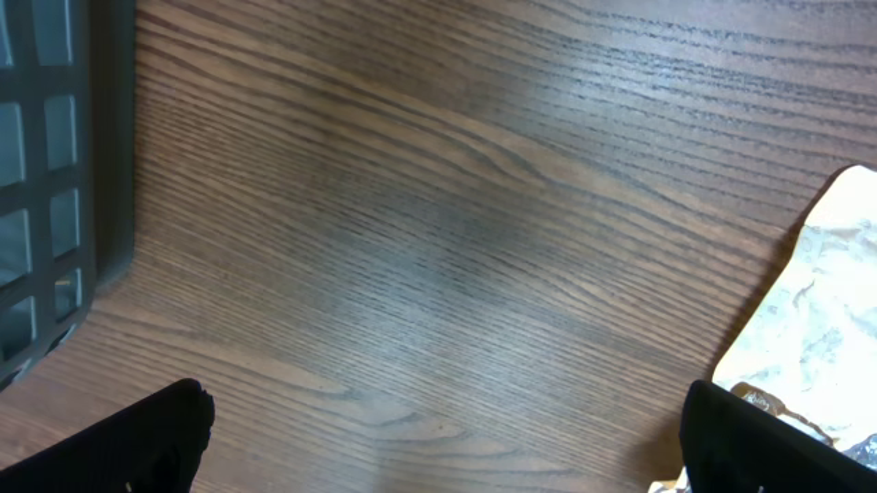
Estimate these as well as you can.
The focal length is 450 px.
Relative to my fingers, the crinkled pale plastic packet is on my right.
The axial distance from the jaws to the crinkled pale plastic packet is 8 cm.
